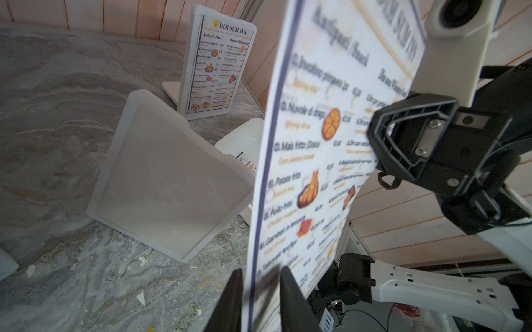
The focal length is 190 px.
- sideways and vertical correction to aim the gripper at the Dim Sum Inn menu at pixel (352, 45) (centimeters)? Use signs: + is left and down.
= (-3.5, -9.6)
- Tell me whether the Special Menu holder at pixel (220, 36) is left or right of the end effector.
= left
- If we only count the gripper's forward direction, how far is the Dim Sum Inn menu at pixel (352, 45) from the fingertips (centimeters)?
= 2.3
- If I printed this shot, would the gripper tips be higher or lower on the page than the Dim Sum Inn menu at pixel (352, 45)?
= lower
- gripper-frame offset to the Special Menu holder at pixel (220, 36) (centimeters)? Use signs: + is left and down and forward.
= (7.9, -14.2, 37.4)
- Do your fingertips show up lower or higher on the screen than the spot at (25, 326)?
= higher
